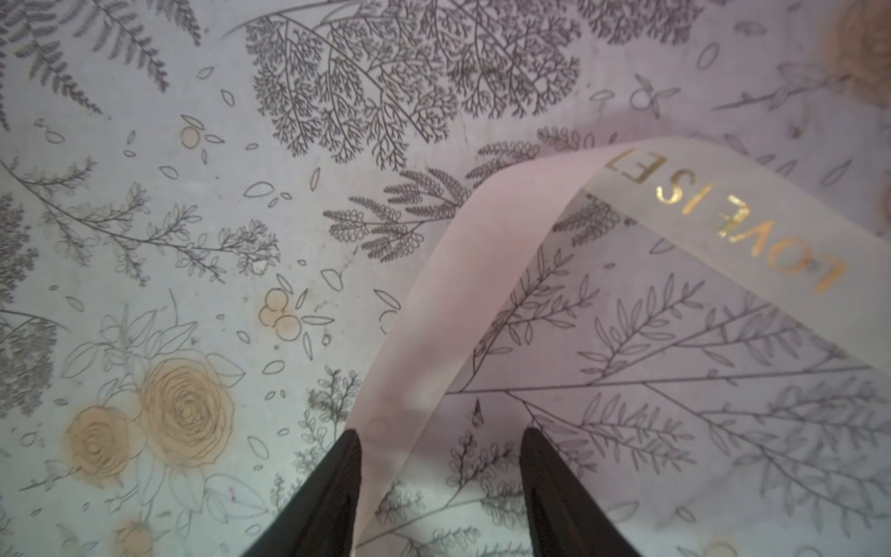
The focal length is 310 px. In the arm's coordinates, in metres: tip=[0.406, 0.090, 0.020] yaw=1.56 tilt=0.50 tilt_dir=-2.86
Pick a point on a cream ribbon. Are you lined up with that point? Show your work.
Cream ribbon: at (805, 254)
Going straight down, the gripper lands at: (440, 436)
Offset right in the image ≈ 0.102 m
Offset up in the image ≈ 0.054 m
Image right, in the arm's axes = (cos(yaw), sin(yaw)) = (cos(1.56), sin(1.56)) = (0.011, 1.000)
Image up, in the arm's axes = (-sin(yaw), cos(yaw)) = (-1.000, 0.011)
Move = offset right × image right + offset up × image up = 0.102 × (0.011, 1.000) + 0.054 × (-1.000, 0.011) = (-0.053, 0.103) m
Goal = tip + move = (0.406, 0.090) + (-0.053, 0.103) = (0.353, 0.193) m
Distance to move = √((-0.053)² + 0.103²) = 0.116 m
Lined up (within 0.02 m)? 0.116 ≥ 0.02, so no
